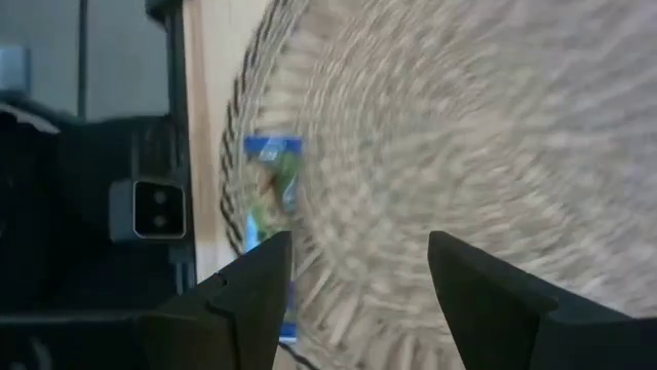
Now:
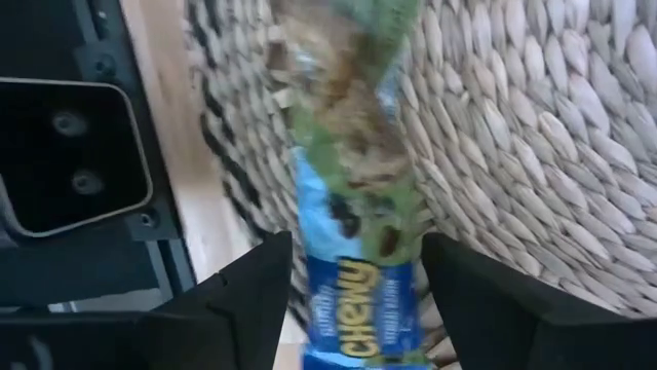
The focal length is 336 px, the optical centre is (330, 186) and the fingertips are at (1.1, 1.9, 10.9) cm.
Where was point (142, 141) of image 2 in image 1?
[186, 210]
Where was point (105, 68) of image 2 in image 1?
[177, 179]
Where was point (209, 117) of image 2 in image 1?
[224, 202]
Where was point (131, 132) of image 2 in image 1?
[182, 205]
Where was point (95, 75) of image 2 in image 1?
[173, 182]
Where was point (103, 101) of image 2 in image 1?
[173, 190]
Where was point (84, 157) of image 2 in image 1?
[162, 210]
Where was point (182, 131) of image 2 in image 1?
[205, 210]
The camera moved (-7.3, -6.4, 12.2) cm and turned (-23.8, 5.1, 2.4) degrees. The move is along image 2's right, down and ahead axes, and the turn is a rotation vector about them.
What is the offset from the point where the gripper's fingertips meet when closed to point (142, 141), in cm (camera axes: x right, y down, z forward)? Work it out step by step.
Match in image 1: (186, 210)
Lens distortion: small
With the camera's turn undone = (186, 210) rotated by (23.8, -5.1, -2.4) degrees = (137, 71)
Disparity in y = 71 − 141 = -70 px
Pixels from centre = 71 − 186 = -115 px
Depth = (focal length × move down − pixels from centre × move ahead) ÷ disparity = (336 × (-6.4) − (-115) × 12.2) ÷ (-70) = (-2150.4 − (-1403)) ÷ (-70) = -747.4 ÷ (-70) = 10.7 cm
Right of the camera = (x − centre x) × depth ÷ focal length = (142 − 330) × 10.7 ÷ 336 = -6.0 cm
Down from the camera = (y − centre y) × depth ÷ focal length = (141 − 186) × 10.7 ÷ 336 = -1.4 cm
Offset = (right, down, depth) − fingertips = (-6.0, -1.4, 10.7) − (1.1, 1.9, 10.9) = (-7.1, -3.3, -0.2) cm
Between the fingers? no
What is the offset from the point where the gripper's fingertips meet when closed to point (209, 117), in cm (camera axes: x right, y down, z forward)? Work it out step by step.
Match in image 1: (224, 202)
Lens distortion: small
With the camera's turn undone = (224, 202) rotated by (23.8, -5.1, -2.4) degrees = (179, 60)
Disparity in y = 60 − 117 = -57 px
Pixels from centre = 60 − 186 = -126 px
Depth = (focal length × move down − pixels from centre × move ahead) ÷ disparity = (336 × (-6.4) − (-126) × 12.2) ÷ (-57) = (-2150.4 − (-1537.2)) ÷ (-57) = -613.2 ÷ (-57) = 10.8 cm
Right of the camera = (x − centre x) × depth ÷ focal length = (209 − 330) × 10.8 ÷ 336 = -3.9 cm
Down from the camera = (y − centre y) × depth ÷ focal length = (117 − 186) × 10.8 ÷ 336 = -2.2 cm
Offset = (right, down, depth) − fingertips = (-3.9, -2.2, 10.8) − (1.1, 1.9, 10.9) = (-5.0, -4.1, -0.1) cm
Between the fingers? no
